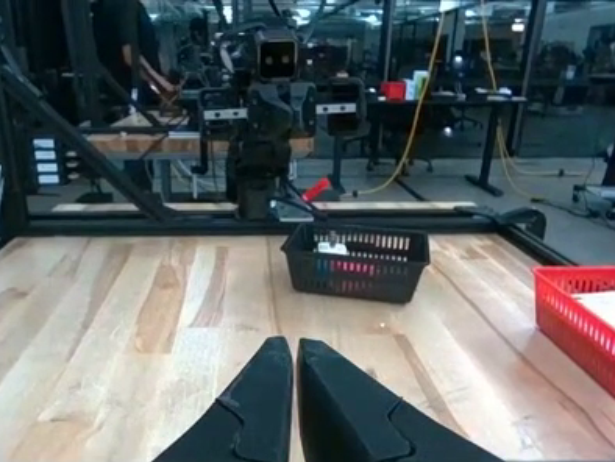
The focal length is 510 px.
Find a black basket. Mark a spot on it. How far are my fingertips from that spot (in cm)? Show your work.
Where the fingertips would meet: at (303, 364), depth ≈ 10.9 cm
Black basket: at (375, 273), depth ≈ 53.3 cm
Ahead = object depth - fingertip depth = 53.3 - 10.9 = 42.4 cm
Right of the fingertips ≈ 11.7 cm
Down from the fingertips ≈ -2.3 cm
Total distance = √(ahead² + right² + down²) = √(42.4² + 11.7² + (-2.3)²) = 44.0 cm
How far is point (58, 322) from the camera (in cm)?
50.9
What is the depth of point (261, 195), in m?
0.743
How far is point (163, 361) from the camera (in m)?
0.445
